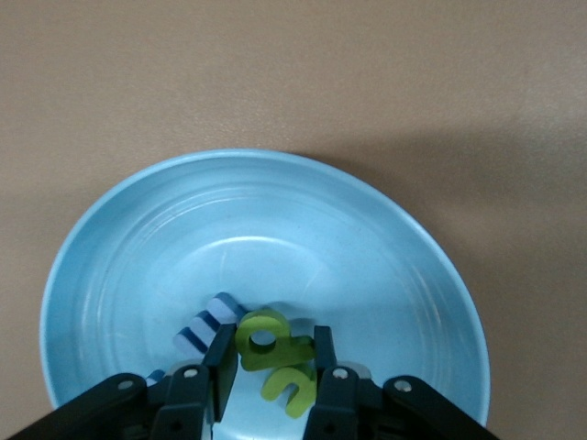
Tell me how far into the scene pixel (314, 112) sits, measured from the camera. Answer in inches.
~6.1 inches
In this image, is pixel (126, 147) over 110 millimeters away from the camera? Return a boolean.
true
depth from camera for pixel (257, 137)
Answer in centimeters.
~16.1 centimeters
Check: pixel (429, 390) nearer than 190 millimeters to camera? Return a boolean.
true
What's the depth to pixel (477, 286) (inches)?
~6.2 inches
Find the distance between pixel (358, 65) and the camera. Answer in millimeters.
~149 millimeters
